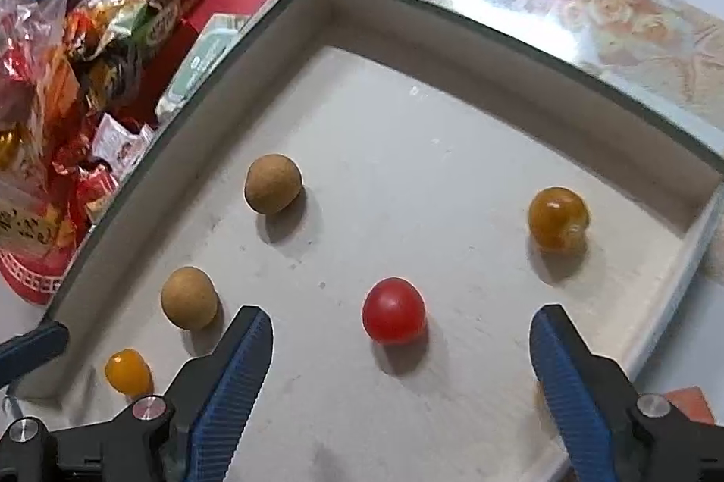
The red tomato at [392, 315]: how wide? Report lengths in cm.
About 2.2 centimeters, judging by the image.

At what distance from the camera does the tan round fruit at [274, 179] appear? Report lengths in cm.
Looks like 18.5 centimeters.

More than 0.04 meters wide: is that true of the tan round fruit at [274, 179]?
no

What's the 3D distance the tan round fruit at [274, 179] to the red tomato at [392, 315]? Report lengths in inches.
Just about 2.9 inches.

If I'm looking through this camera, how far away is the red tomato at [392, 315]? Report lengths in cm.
I'd say 15.5 centimeters.

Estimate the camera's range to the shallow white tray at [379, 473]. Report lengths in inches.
I'd estimate 6.0 inches.

